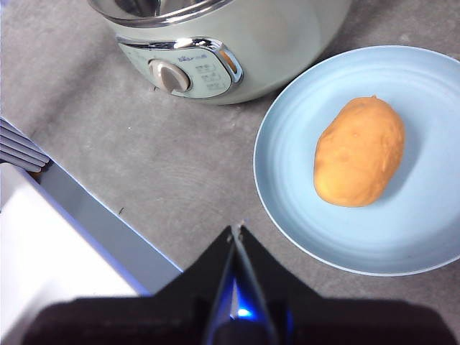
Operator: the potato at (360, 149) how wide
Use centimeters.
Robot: 5.9 cm.
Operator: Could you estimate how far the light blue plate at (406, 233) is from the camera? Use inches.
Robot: 10.0 in.
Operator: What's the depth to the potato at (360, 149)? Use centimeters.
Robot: 23.5 cm.
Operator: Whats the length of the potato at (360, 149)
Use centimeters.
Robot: 8.8 cm.
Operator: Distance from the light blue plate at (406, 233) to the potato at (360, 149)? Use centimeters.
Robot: 8.0 cm.
